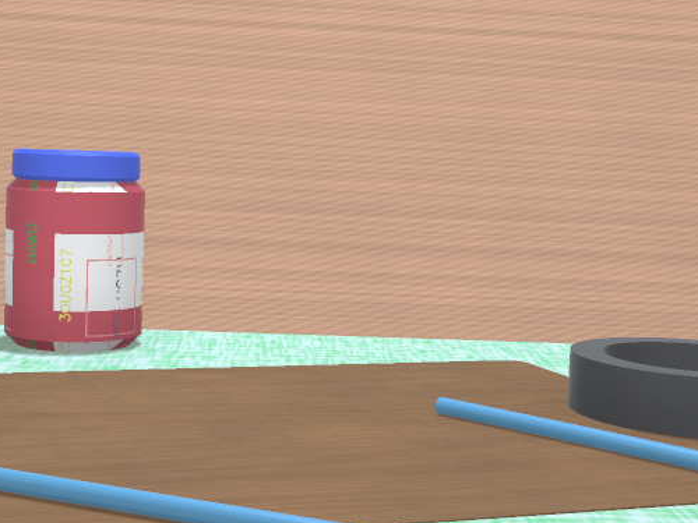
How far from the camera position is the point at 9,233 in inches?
24.60

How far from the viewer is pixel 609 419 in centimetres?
50.7

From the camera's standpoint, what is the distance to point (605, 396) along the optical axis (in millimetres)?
508

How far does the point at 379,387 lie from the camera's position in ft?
1.847

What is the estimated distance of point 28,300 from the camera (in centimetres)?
61.6

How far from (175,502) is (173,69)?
22.52 inches

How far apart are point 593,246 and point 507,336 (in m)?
0.090

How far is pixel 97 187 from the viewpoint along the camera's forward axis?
2.013 ft

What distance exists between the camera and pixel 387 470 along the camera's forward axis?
0.418 meters

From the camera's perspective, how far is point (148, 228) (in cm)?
88.7

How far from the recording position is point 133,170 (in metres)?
0.632

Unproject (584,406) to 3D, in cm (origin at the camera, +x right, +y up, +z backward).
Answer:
(9.7, -6.0, -52.1)

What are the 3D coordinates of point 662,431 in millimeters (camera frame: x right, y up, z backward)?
(121, -66, -493)

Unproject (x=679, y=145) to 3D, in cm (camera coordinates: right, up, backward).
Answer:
(23.5, 8.3, -90.5)
